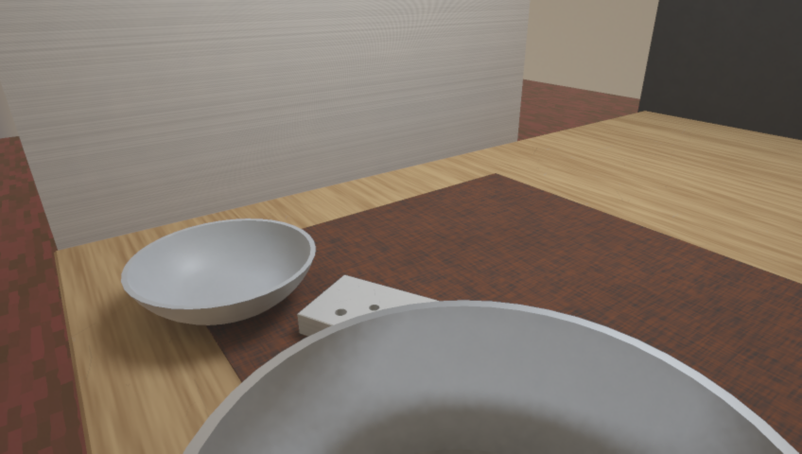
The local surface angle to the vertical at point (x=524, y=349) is 3°.
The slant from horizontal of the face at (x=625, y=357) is 87°.
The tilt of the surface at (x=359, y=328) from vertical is 4°.
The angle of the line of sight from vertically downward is 65°.
